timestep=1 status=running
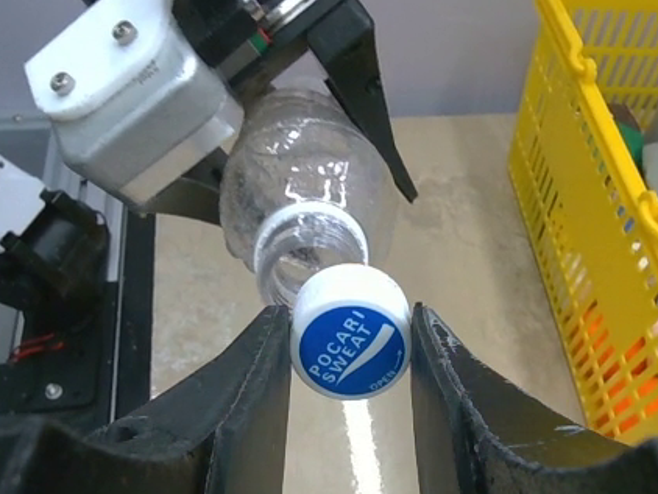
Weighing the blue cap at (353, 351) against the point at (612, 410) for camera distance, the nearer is the blue cap at (353, 351).
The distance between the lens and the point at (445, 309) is 0.631 meters.
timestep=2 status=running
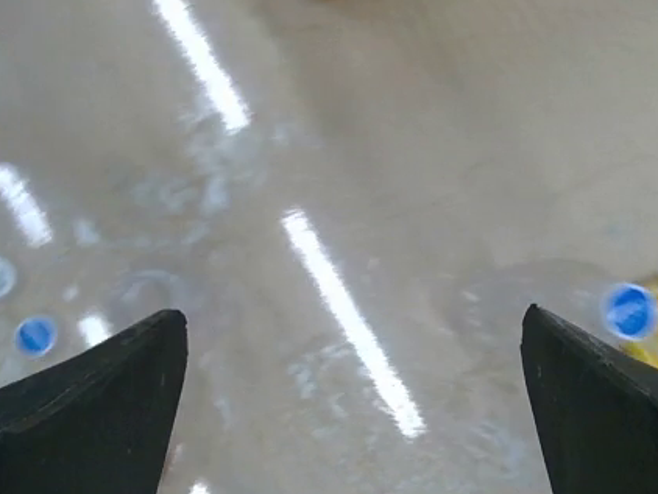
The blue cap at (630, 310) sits 0.316 meters from the camera.
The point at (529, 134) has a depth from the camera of 0.525 meters.
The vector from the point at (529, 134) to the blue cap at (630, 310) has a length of 0.248 meters.
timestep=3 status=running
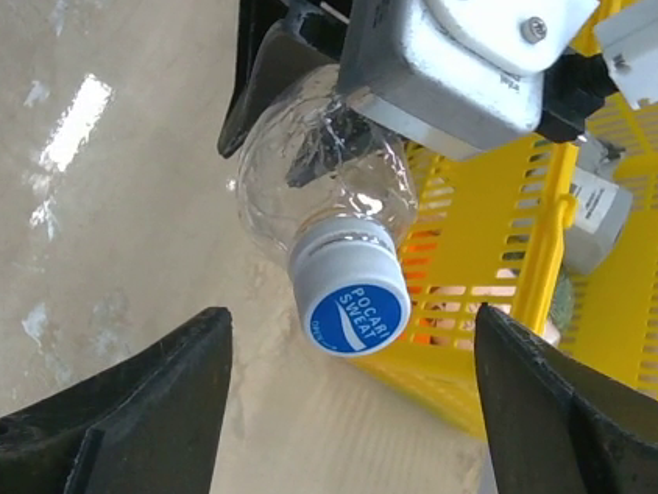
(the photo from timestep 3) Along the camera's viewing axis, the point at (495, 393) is 0.127 meters out.
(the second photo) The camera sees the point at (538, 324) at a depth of 0.134 meters.
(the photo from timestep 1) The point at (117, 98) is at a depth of 0.149 meters.
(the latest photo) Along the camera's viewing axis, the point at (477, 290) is 0.480 meters out.
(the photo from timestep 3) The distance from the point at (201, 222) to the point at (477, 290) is 0.234 meters.
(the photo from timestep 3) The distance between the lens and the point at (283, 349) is 0.566 meters.
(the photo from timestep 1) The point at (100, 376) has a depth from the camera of 0.565 meters.
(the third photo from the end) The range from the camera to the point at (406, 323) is 0.137 meters.
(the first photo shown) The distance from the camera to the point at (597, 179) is 0.498 meters.
